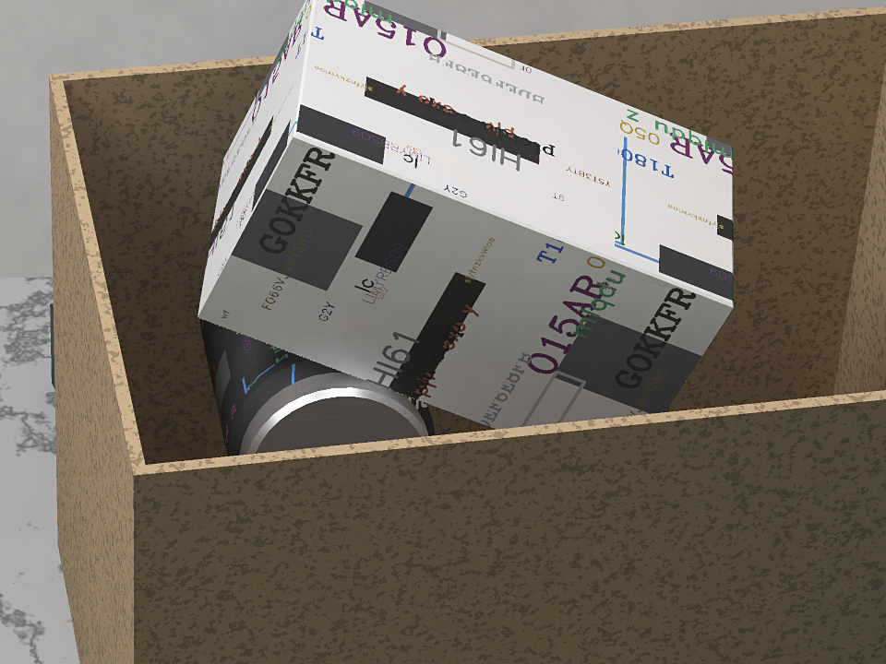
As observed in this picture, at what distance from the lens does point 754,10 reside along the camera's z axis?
1.729 m

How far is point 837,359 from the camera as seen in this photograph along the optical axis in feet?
4.782

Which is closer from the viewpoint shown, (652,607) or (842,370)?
(652,607)

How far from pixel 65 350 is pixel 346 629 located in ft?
0.595

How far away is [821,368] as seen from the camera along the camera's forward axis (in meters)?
1.459

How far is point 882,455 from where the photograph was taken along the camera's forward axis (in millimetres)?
1213

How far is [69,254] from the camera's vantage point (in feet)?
4.226

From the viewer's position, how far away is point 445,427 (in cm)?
143.9

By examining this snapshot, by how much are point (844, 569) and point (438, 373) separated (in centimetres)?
14.5

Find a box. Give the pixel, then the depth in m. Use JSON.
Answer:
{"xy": [468, 227], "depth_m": 1.200}

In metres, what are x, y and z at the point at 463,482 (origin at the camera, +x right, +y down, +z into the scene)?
(0.006, 0.046, 1.184)

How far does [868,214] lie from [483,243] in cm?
24.6

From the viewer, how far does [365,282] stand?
1.216 meters

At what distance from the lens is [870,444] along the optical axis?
47.59 inches

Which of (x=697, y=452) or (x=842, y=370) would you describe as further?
(x=842, y=370)

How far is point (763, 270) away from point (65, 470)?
0.871ft

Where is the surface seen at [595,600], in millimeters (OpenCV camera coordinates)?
(49, 86, 1230)
